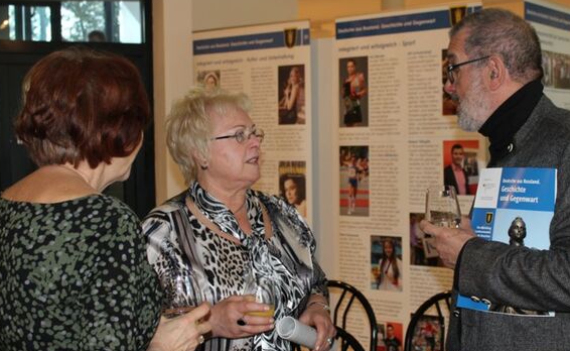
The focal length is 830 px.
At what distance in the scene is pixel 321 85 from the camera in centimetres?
552

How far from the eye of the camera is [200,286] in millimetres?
2292

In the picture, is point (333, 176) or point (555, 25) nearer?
point (555, 25)

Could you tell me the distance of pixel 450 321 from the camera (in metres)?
2.21

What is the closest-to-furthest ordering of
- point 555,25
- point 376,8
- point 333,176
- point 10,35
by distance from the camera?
point 555,25 → point 333,176 → point 10,35 → point 376,8

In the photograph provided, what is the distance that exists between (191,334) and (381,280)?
3490 mm

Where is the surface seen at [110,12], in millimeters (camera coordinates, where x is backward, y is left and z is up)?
(-7033, 1462, 1363)

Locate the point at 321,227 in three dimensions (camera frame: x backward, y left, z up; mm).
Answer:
(-5540, -245, -345)

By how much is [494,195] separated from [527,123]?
19 cm

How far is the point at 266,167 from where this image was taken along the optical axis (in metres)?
5.67

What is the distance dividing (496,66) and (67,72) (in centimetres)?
104

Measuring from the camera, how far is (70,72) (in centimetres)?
164

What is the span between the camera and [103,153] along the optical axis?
1.65 m

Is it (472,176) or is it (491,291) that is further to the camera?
(472,176)

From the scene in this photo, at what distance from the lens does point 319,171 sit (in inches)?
219

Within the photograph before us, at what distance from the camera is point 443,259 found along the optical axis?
206cm

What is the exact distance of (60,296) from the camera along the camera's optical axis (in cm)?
150

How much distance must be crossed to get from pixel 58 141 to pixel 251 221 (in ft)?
3.24

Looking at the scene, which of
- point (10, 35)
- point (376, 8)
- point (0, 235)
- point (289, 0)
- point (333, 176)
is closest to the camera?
point (0, 235)

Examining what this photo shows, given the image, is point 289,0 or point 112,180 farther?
point 289,0

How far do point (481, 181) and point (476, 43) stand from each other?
1.14ft

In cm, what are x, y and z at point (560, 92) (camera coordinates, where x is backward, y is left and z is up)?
(-453, -151, 46)

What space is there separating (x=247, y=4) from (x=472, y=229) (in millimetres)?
5889
